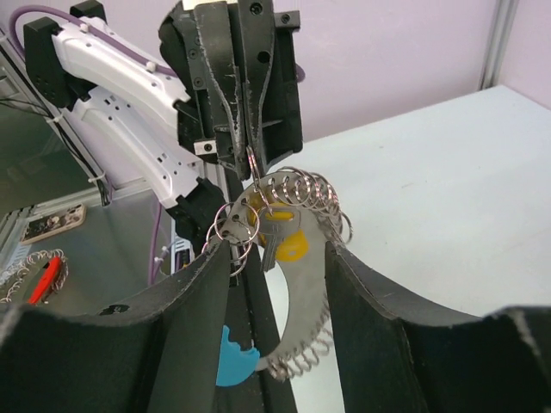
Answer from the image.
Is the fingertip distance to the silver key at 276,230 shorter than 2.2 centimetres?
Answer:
no
